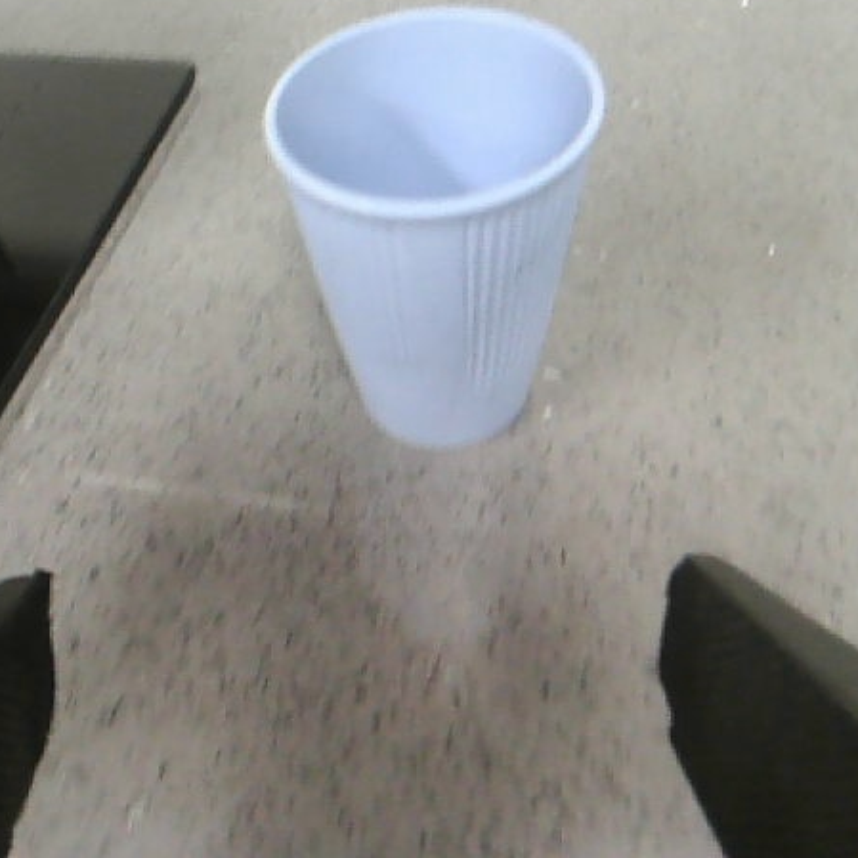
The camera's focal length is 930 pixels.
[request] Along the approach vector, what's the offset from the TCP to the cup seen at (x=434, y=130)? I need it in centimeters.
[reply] 18.1 cm
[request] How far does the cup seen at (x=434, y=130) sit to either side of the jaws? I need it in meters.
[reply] right by 0.023 m
